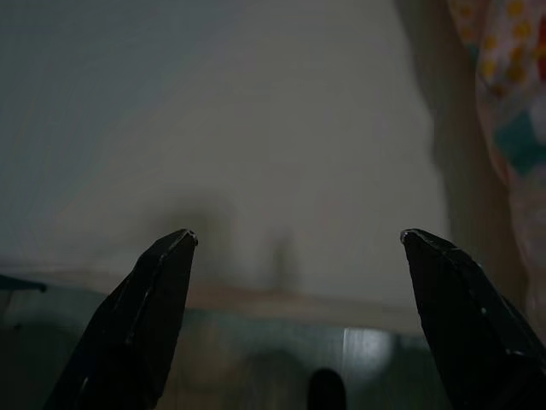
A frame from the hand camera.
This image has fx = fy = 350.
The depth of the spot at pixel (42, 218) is 328 mm.
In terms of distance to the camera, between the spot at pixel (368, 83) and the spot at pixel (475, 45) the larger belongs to the spot at pixel (368, 83).
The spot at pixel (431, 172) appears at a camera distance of 272 mm.
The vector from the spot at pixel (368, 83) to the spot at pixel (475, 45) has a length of 87 mm.
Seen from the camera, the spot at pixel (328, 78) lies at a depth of 316 mm.
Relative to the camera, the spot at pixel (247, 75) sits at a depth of 333 mm.
